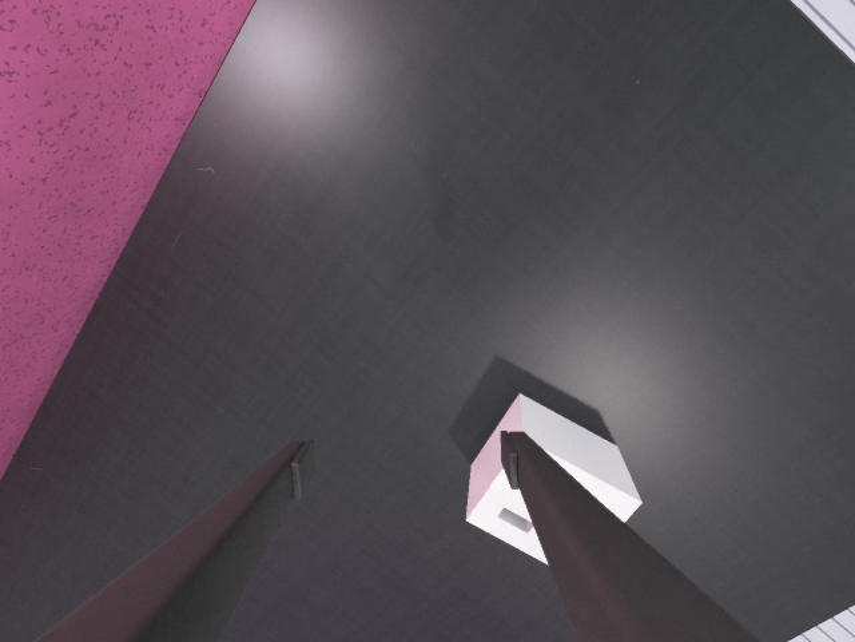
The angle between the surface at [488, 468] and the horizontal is 90°.
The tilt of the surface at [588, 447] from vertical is 0°.
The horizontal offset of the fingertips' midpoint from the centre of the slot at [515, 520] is 10 cm.
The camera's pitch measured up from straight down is 19°.
